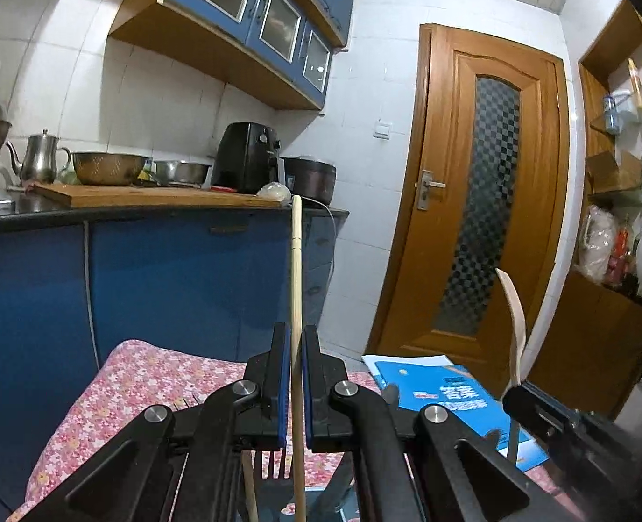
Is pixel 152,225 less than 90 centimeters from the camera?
yes
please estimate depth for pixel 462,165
about 116.0 centimeters
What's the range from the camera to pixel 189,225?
about 55.5 centimeters
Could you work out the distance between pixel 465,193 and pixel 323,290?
about 85.8 centimeters
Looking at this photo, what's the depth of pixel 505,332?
about 122.5 centimeters
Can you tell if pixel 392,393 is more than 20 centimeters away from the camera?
no
